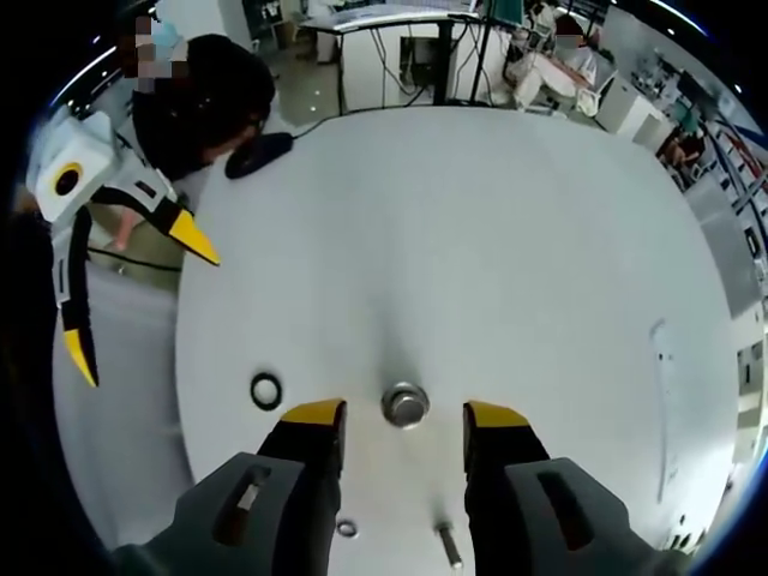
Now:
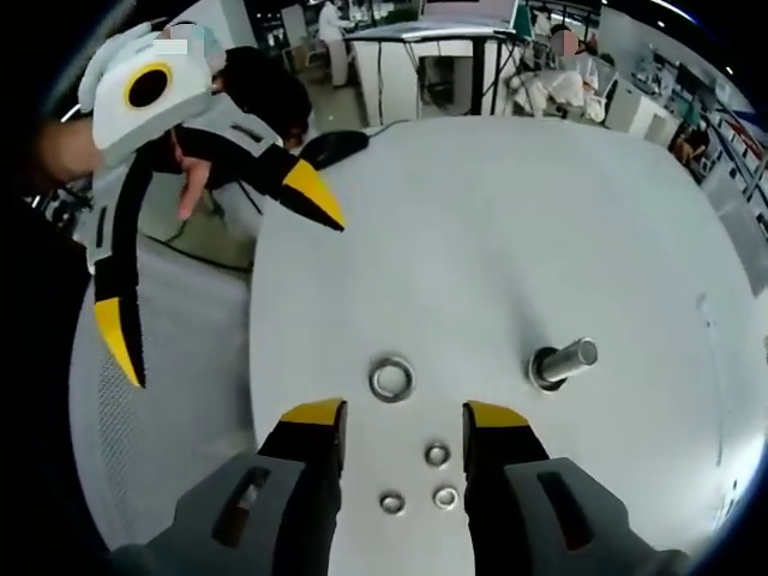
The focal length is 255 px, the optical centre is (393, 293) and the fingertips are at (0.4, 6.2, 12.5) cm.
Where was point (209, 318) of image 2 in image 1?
[141, 325]
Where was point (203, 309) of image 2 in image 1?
[138, 318]
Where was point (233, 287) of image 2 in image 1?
[162, 299]
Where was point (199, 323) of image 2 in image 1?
[136, 329]
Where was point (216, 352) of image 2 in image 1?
[150, 351]
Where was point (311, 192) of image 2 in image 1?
[190, 240]
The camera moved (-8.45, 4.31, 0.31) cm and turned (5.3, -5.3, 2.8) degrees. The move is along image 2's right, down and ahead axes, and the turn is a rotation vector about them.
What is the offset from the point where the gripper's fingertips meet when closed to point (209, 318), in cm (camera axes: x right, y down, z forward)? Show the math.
Same point in image 1: (141, 325)
Lens distortion: too large to triangulate
Depth ≈ 20.0 cm
Right of the camera ≈ -17.9 cm
Down from the camera ≈ 2.5 cm
From the fingertips = (right, down, depth) - fingertips = (-17.9, 2.5, 20.0) - (0.4, 6.2, 12.5) = (-18.3, -3.7, 7.5) cm
Between the fingers? no
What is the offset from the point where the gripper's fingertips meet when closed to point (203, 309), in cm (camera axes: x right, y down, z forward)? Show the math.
Same point in image 1: (138, 318)
Lens distortion: too large to triangulate
Depth ≈ 19.7 cm
Right of the camera ≈ -18.5 cm
Down from the camera ≈ 1.5 cm
From the fingertips = (right, down, depth) - fingertips = (-18.5, 1.5, 19.7) - (0.4, 6.2, 12.5) = (-18.9, -4.7, 7.2) cm
Between the fingers? no
